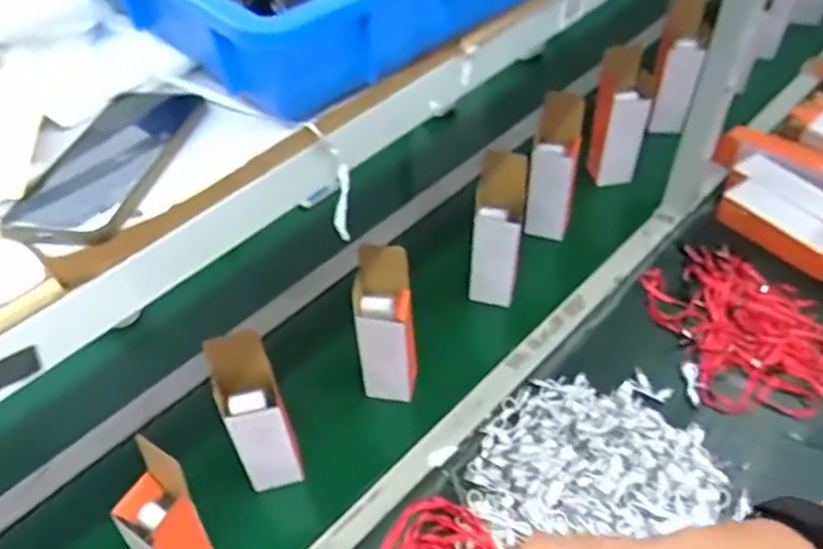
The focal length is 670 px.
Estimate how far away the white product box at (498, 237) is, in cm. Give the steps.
Edges: (505, 150), (489, 304)
True size ~ 23.1 cm
Size in pixels = sqrt((505 - 489)**2 + (304 - 150)**2) = 155 px
Depth = focal length * true size / size in pixels = 670 * 23.1 / 155 = 99.9 cm
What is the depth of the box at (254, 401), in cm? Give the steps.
Edges: (225, 335), (278, 488)
True size ~ 19.3 cm
Size in pixels = sqrt((278 - 225)**2 + (488 - 335)**2) = 162 px
Depth = focal length * true size / size in pixels = 670 * 19.3 / 162 = 79.8 cm
